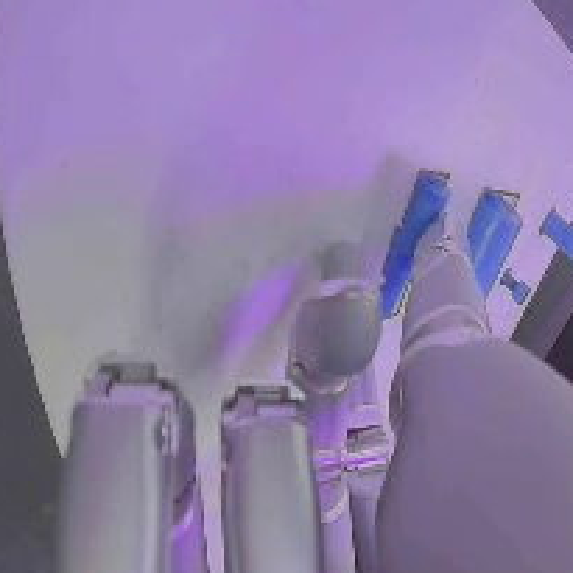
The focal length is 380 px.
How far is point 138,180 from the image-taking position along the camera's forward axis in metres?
0.087

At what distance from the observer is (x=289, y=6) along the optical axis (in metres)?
0.085

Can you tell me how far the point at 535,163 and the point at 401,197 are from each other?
0.111m

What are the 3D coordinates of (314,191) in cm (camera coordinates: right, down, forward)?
(0.8, -2.3, 11.6)

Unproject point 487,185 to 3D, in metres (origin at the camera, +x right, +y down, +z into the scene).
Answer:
(0.095, -0.043, 0.165)

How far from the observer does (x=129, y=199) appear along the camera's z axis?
0.088m

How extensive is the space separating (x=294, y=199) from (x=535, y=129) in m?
0.143

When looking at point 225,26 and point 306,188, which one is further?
point 306,188

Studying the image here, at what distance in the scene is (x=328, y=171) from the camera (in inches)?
4.54

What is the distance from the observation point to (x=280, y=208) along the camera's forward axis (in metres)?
0.113

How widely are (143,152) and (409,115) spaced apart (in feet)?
0.273

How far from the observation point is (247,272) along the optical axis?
11.7cm

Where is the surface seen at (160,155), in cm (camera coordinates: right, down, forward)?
(-3.0, -2.4, 8.7)

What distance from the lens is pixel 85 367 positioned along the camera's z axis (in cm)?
10.0

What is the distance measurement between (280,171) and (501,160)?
0.121 m

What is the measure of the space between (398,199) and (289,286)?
0.049 m

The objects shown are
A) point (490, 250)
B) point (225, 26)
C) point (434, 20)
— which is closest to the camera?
point (225, 26)

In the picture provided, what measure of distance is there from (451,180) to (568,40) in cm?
9.6

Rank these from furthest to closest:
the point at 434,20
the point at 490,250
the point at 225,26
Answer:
the point at 490,250 → the point at 434,20 → the point at 225,26

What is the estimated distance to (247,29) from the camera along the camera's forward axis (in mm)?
83

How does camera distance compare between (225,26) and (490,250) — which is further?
(490,250)

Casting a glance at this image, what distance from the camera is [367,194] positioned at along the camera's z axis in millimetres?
128

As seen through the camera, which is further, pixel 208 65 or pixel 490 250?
pixel 490 250
